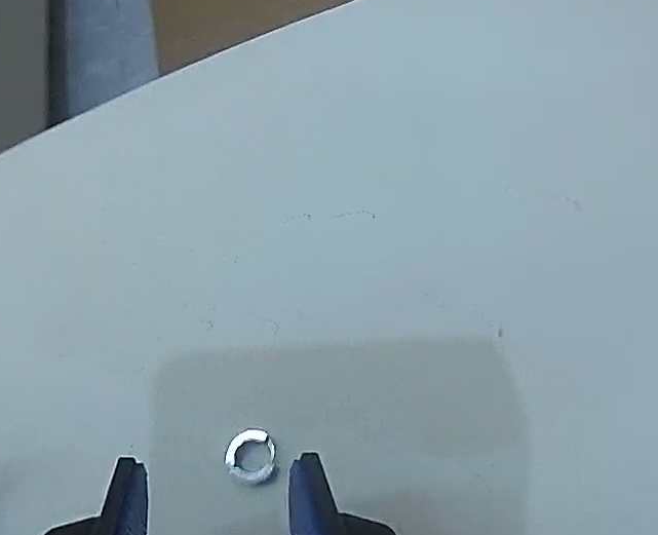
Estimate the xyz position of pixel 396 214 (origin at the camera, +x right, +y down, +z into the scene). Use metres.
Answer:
(0.019, -0.015, 0.175)

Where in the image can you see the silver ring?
[252, 456]

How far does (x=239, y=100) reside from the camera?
0.205 meters

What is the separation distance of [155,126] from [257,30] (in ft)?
2.308

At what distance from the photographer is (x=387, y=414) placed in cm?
15.4

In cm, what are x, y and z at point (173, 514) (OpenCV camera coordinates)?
(-4.0, 6.6, 15.4)

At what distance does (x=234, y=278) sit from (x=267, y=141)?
0.153 ft

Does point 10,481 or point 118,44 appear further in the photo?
point 118,44

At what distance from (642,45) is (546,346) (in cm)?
10.4

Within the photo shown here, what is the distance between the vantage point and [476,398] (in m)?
0.150

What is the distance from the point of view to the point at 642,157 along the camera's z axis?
16.3 centimetres

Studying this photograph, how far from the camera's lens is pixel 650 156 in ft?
0.533

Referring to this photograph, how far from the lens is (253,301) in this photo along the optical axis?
174 millimetres

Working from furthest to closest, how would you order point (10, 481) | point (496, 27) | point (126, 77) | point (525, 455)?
point (126, 77) > point (496, 27) > point (10, 481) > point (525, 455)

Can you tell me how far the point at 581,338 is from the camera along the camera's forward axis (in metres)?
0.150

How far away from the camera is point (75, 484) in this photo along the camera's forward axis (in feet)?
0.536

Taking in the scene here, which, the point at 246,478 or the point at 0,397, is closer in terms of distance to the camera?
the point at 246,478

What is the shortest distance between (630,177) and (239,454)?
5.16 inches
